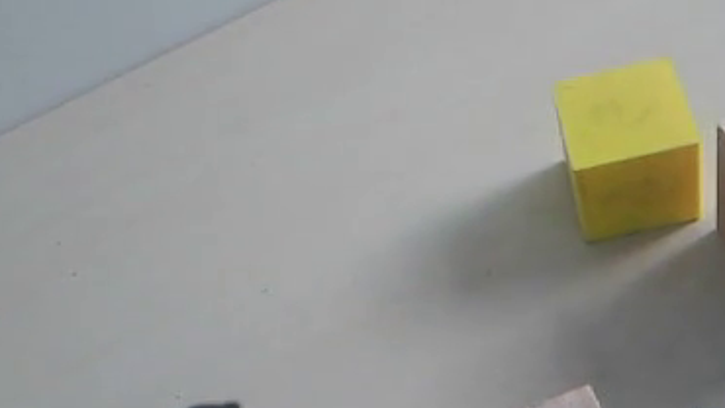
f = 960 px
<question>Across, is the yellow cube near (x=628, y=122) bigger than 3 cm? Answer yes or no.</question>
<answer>yes</answer>
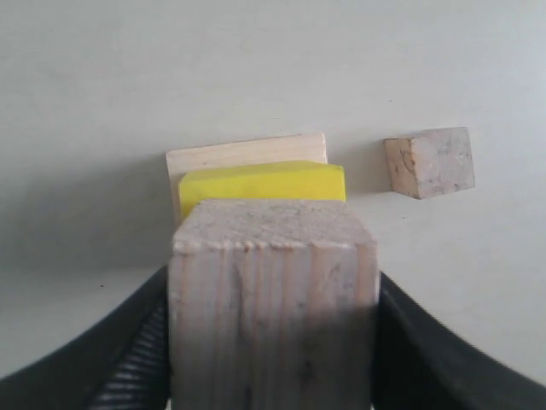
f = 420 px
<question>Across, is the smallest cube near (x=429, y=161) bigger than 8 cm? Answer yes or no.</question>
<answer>no</answer>
